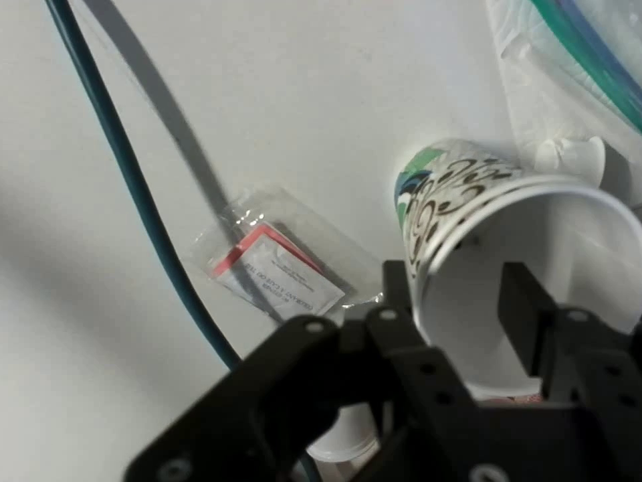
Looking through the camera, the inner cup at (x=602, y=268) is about 7.3 in away.
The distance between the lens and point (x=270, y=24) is 9.4 in.
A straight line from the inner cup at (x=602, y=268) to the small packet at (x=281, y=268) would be 6.7 in long.
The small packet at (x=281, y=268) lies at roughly 11.4 in from the camera.
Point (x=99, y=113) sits 9.0 in from the camera.
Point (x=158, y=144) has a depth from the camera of 10.3 in.
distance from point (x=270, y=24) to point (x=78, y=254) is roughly 6.4 in
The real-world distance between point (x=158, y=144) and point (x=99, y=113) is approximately 1.4 in.
